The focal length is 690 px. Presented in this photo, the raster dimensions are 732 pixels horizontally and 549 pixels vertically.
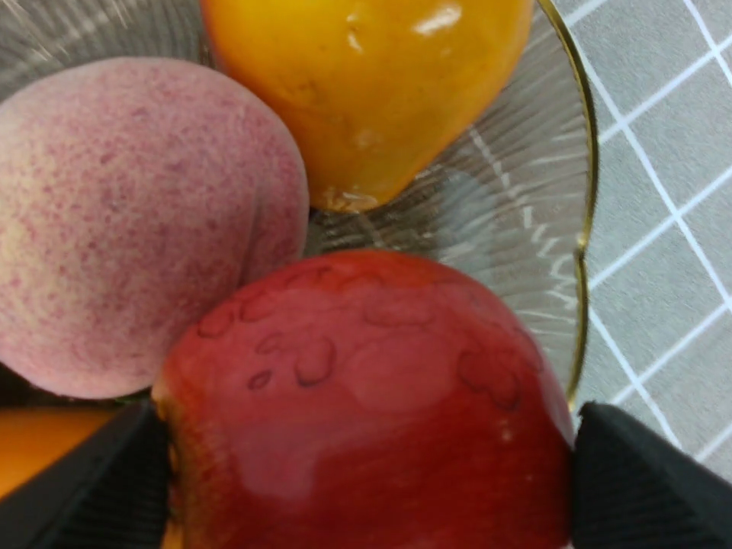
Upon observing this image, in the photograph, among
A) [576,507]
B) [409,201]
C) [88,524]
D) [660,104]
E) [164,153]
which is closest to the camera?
[88,524]

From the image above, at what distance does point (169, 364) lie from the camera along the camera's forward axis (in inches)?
4.63

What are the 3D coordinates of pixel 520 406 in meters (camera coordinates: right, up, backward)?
(0.023, -0.020, -0.104)

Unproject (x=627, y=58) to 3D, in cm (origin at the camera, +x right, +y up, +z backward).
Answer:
(9.1, 7.5, -24.2)

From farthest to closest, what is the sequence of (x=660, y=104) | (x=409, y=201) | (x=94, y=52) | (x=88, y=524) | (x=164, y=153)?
(x=660, y=104)
(x=409, y=201)
(x=94, y=52)
(x=164, y=153)
(x=88, y=524)

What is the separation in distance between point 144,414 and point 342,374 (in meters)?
0.033

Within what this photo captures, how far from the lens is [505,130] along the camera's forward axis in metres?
0.223

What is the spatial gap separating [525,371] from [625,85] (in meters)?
0.168

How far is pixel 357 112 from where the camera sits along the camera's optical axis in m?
0.157

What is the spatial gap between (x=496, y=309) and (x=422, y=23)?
0.223 feet

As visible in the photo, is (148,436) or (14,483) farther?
(14,483)

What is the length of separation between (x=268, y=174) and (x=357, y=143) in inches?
1.07

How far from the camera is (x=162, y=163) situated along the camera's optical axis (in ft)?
0.443

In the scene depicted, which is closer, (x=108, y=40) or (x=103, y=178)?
(x=103, y=178)

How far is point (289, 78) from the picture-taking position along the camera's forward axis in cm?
15.6

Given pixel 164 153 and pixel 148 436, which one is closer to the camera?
pixel 148 436

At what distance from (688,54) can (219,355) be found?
21.7 cm

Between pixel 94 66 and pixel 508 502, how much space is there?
0.117m

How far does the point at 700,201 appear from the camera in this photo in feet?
0.821

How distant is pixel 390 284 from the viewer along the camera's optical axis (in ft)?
0.366

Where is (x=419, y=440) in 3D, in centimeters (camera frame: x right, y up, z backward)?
(0.7, -2.3, -9.5)

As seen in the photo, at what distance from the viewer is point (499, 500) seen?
98 millimetres

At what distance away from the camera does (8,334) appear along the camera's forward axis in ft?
0.445
